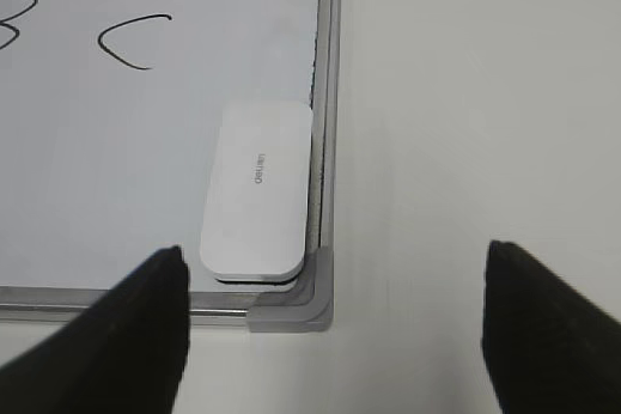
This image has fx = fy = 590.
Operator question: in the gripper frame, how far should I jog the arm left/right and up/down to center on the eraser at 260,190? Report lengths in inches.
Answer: left 1.6, then down 3.6
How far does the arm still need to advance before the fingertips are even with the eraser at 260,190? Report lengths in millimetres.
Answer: 221
